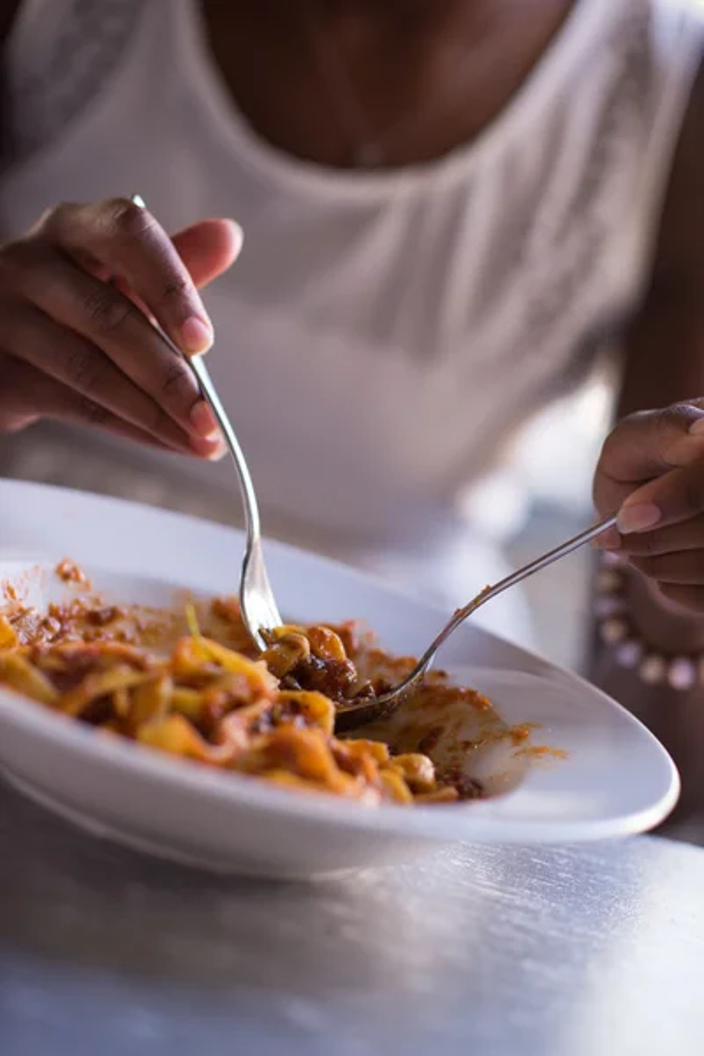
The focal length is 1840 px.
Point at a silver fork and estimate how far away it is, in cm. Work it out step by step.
Pixel: (252, 560)
Edges: (136, 194), (263, 648)
Apparent size = √((263 - 136)² + (648 - 194)²) = 471 px
Physical size ≈ 17.0 cm
Depth = focal length × physical size / apparent size = 1840 × 17.0 / 471 = 66.4 cm
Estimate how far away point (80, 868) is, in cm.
49.9
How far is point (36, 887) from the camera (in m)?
0.488
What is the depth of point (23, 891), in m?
0.487
